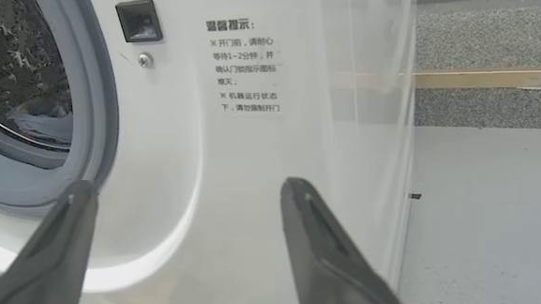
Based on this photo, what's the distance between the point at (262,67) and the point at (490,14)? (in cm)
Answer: 91.7
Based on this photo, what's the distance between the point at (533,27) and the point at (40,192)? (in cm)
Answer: 91.3
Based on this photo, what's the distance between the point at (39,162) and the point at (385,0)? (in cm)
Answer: 34.3
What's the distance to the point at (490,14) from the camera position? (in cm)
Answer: 98.1
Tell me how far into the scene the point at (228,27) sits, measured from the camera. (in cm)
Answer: 20.1
